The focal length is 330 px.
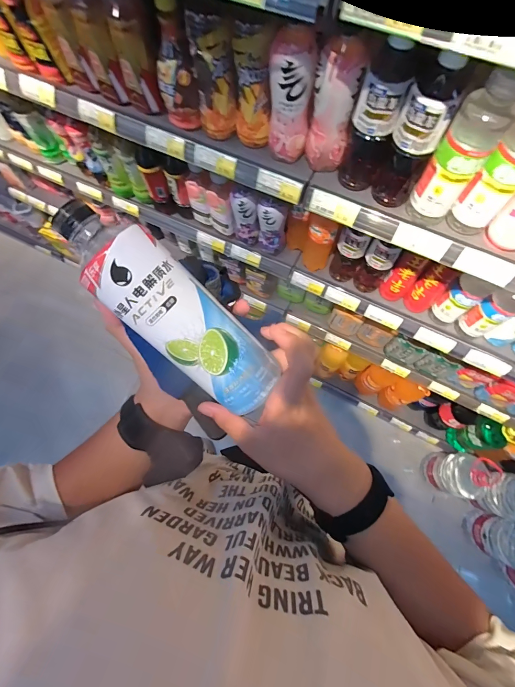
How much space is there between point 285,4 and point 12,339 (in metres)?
1.889

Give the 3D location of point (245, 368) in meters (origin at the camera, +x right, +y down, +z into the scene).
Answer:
(-0.010, 0.021, 0.277)

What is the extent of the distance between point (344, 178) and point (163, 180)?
45.2cm

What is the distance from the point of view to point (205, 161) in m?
0.609

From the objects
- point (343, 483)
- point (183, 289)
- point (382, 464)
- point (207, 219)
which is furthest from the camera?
point (382, 464)

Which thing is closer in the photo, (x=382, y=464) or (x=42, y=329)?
(x=382, y=464)

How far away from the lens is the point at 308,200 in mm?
585

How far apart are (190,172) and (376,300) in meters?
0.528

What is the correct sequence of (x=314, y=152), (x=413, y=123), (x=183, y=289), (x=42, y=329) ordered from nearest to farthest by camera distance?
(x=183, y=289)
(x=413, y=123)
(x=314, y=152)
(x=42, y=329)

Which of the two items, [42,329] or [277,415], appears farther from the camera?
[42,329]

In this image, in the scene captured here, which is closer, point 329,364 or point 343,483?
point 343,483

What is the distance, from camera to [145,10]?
1.608 feet

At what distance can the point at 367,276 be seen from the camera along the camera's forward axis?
0.779 metres

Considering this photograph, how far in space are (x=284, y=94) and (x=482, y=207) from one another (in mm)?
329

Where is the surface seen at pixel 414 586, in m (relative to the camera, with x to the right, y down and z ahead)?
(0.140, 0.216, 0.291)

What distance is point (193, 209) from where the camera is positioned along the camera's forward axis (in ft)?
2.768

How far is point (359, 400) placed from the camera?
4.566ft

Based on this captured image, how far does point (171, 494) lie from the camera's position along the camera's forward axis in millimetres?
303

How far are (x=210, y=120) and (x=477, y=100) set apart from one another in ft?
1.334

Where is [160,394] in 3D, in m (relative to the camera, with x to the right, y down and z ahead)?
(-0.100, 0.052, 0.338)

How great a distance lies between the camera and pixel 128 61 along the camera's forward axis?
538mm

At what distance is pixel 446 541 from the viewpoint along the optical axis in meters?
1.364

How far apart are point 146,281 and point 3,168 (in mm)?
1343
